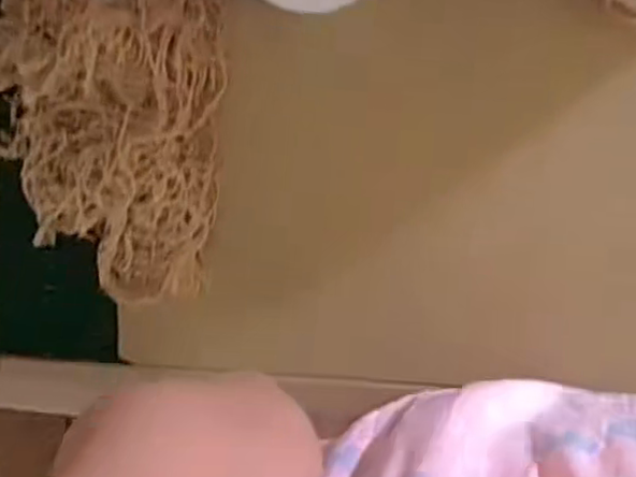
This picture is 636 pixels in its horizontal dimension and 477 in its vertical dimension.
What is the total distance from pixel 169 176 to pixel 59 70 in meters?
0.131

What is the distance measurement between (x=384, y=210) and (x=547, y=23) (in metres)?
0.227

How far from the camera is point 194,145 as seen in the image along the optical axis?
62.0 cm

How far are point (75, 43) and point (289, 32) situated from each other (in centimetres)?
17.7

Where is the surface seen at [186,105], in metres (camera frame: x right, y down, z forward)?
(-0.114, -0.119, 0.614)

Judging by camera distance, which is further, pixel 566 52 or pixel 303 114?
pixel 303 114

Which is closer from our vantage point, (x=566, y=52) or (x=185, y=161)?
(x=566, y=52)

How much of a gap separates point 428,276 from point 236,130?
0.225m

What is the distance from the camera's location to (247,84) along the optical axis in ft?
2.030

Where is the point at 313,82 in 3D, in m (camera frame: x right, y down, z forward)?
(-0.003, -0.145, 0.620)

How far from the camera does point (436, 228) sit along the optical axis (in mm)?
630

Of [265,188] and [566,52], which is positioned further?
[265,188]

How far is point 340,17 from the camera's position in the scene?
60.4 cm

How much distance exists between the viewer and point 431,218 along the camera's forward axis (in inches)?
24.84

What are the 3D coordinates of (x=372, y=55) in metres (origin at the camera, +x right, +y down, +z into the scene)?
(0.052, -0.171, 0.613)

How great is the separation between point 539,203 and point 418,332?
6.60 inches

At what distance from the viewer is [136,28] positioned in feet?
1.920

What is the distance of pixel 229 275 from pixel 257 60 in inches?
7.85

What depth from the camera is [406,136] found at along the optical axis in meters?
0.628

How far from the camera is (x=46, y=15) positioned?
2.133 ft

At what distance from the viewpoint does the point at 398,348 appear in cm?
63.1
